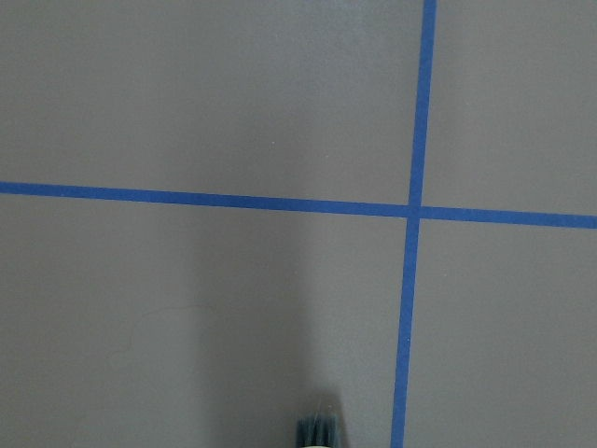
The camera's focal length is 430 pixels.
How long would a straight line from pixel (539,192) to pixel (104,185) be?
A) 29.9 in
B) 142.5 in
C) 65.2 in
D) 13.7 in
D
Report the depth value at pixel (111,108).
A) 14.0 in
B) 7.6 in
A
Taking depth into account, what's the distance between pixel (111,108) and pixel (185,49)?
A) 1.6 in
B) 3.1 in
B
does pixel (539,192) exceed 5.7 in in distance from the camera
A) No
B) Yes
B
Depth of pixel (104,185) from the viewer?
A) 1.3 in
B) 14.2 in
C) 6.5 in
D) 2.9 in
B
